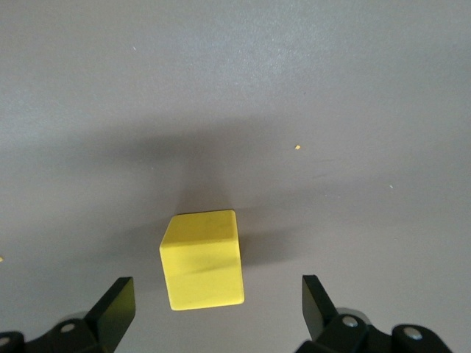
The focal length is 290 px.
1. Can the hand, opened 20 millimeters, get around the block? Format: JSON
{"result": false}
